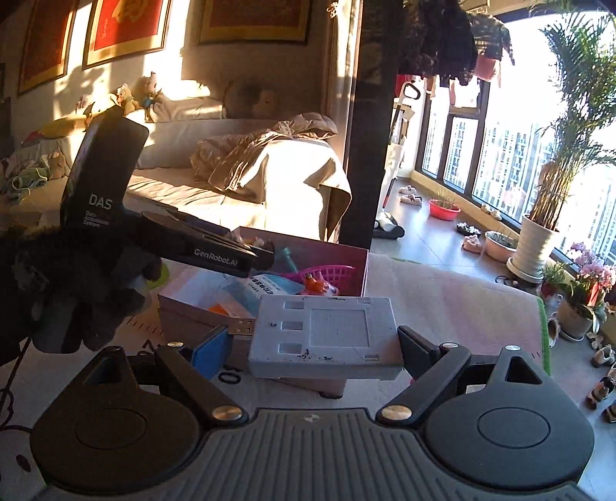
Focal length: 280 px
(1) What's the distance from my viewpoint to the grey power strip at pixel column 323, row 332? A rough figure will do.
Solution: 5 in
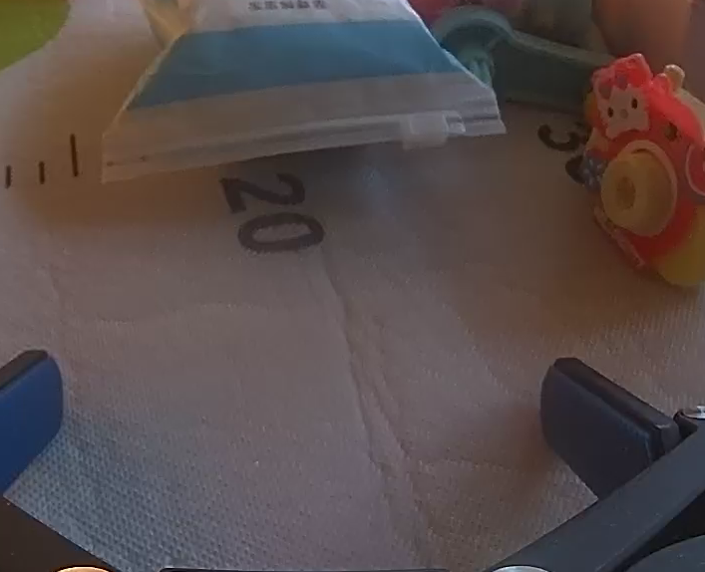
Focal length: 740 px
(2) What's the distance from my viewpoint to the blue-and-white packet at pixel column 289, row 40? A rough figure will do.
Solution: 7 in
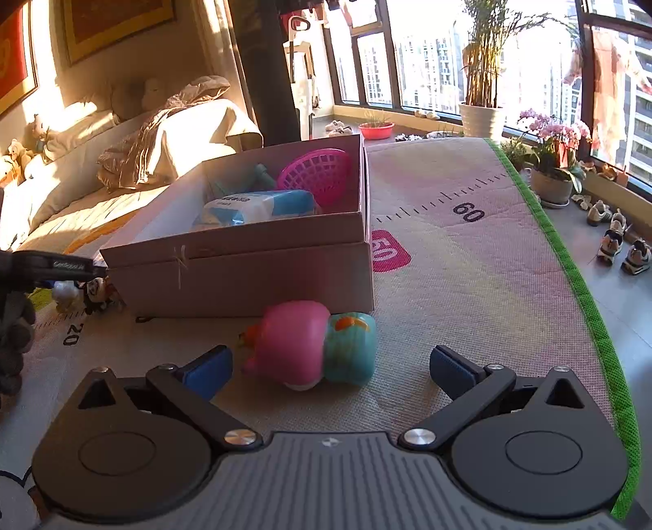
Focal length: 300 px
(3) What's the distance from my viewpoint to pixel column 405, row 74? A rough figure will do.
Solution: 100 in
